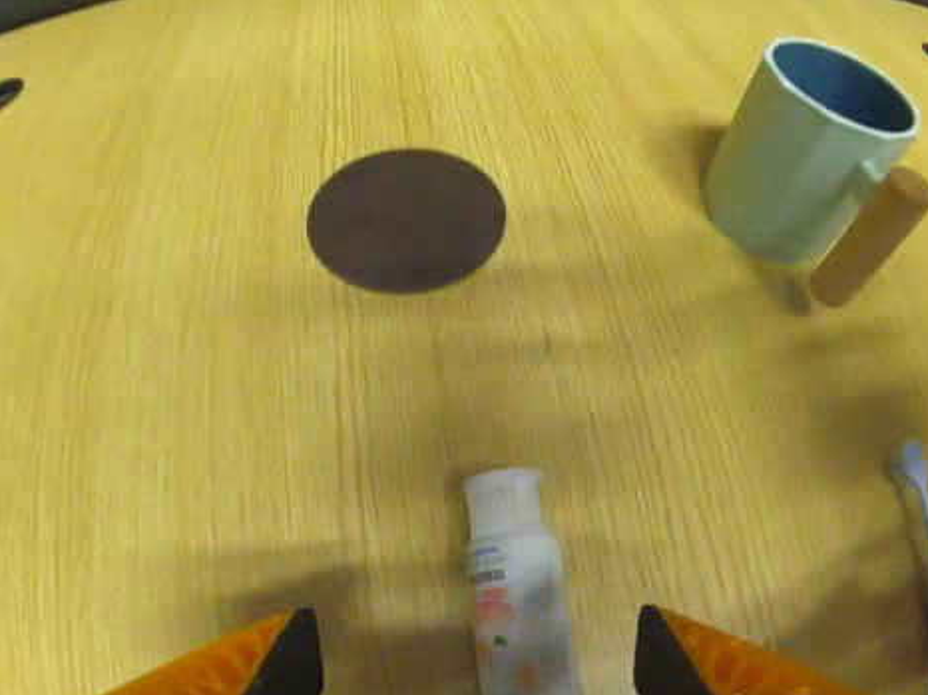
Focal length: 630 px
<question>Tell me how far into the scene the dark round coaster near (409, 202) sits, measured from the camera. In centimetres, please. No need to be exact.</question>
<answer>28 cm</answer>
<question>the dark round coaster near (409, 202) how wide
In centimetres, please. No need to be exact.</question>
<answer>9 cm</answer>
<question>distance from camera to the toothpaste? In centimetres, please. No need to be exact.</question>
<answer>19 cm</answer>
